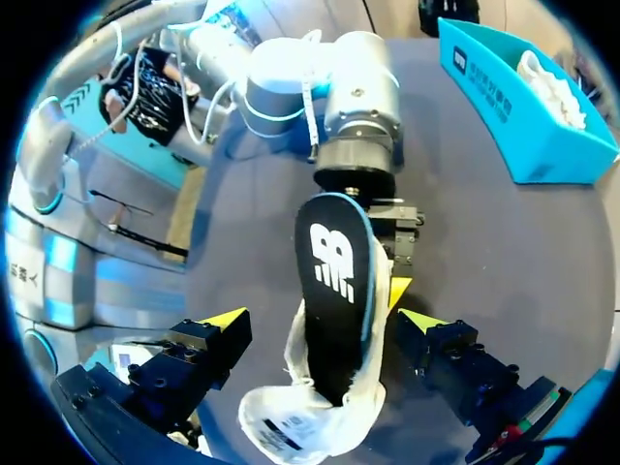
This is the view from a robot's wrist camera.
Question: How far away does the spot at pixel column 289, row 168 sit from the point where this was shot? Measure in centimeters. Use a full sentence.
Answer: From where the picture was taken, the spot at pixel column 289, row 168 is about 34.7 cm away.

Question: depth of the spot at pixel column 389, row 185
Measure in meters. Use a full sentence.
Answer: The spot at pixel column 389, row 185 lies at roughly 0.164 m from the camera.

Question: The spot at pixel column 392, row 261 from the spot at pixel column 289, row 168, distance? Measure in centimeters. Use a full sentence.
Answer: From the spot at pixel column 392, row 261 to the spot at pixel column 289, row 168 it is 24.8 cm.

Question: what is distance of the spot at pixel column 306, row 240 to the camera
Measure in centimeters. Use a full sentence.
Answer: The camera sees the spot at pixel column 306, row 240 at a depth of 15.0 cm.

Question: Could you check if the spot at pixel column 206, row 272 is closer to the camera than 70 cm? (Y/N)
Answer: Y.

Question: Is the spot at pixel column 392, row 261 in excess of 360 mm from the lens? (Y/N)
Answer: N.

